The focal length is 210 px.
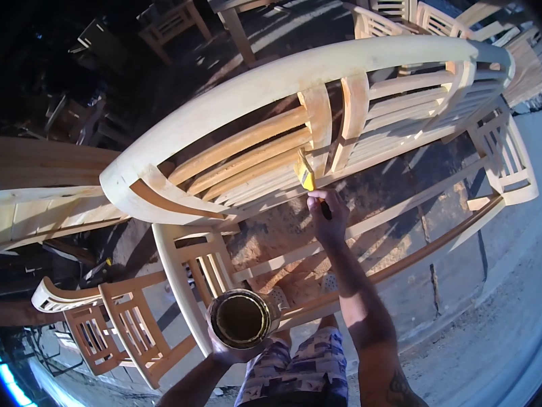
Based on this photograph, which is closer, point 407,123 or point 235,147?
point 235,147

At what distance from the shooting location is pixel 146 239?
5.003ft

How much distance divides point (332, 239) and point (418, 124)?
61.5 cm

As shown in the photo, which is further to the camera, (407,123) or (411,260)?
(411,260)

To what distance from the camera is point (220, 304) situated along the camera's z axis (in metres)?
0.320

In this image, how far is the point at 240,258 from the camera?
1272 mm

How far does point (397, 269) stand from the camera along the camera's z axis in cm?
76.3

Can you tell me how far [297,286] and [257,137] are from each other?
1.047 meters

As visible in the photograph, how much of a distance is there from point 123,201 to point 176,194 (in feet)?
0.467

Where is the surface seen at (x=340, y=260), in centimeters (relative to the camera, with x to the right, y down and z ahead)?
(13.9, 11.5, 39.4)

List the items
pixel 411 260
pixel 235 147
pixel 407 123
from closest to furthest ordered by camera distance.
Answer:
pixel 235 147 → pixel 407 123 → pixel 411 260

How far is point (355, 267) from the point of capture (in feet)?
1.264

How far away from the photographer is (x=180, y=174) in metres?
0.409

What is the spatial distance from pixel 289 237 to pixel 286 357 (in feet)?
2.398

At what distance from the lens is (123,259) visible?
1538 millimetres

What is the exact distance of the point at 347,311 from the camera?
0.369m

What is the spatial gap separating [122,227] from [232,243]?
125.2 centimetres

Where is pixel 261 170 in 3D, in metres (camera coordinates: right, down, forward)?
(-0.024, -0.082, 0.522)

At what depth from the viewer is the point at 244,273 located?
85.2 centimetres

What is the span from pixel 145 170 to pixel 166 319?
1483mm

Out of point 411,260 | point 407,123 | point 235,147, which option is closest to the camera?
point 235,147

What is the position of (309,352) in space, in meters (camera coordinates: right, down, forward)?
(0.138, 0.545, 0.617)
